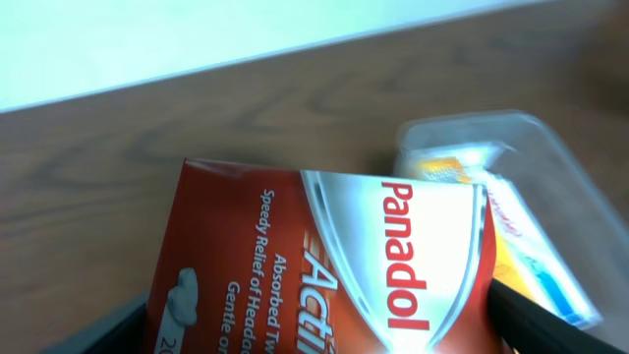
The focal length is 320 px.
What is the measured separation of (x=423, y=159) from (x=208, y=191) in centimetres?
19.9

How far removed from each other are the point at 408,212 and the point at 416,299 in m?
0.020

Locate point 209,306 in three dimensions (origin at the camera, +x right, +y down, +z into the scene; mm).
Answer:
(-24, 29, 71)

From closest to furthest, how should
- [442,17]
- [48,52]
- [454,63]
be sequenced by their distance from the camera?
[48,52] → [454,63] → [442,17]

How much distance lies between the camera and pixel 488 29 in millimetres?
522

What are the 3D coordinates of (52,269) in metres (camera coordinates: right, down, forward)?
(-0.218, 0.076, 0.260)

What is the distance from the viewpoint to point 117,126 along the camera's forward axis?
0.341m

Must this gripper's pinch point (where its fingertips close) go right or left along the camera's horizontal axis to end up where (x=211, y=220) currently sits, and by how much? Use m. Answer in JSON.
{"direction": "left", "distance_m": 0.025}

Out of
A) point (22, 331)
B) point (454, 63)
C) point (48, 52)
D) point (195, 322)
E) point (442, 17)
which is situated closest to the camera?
point (195, 322)

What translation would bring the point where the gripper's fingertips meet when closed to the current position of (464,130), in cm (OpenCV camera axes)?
(12.2, -7.3, 16.5)

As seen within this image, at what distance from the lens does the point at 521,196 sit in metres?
0.285

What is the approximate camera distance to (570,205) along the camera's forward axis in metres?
0.354

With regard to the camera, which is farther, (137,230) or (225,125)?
(225,125)

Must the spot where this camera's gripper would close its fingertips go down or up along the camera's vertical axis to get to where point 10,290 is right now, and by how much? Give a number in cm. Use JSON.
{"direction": "down", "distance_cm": 5.5}

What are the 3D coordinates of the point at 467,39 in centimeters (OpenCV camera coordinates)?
(23.7, -21.8, 50.0)

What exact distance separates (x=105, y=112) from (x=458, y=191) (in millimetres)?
387

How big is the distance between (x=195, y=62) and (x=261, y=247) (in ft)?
1.211

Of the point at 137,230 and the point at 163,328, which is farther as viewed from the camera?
the point at 137,230

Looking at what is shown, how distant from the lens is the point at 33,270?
0.847 feet

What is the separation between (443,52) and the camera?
47.4 centimetres

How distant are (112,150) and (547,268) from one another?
0.410m

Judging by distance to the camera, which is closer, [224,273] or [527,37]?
[224,273]

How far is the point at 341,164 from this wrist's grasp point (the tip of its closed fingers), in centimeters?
25.8

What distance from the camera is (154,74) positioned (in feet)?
1.219

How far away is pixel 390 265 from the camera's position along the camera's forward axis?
0.075 m

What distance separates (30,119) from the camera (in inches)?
13.17
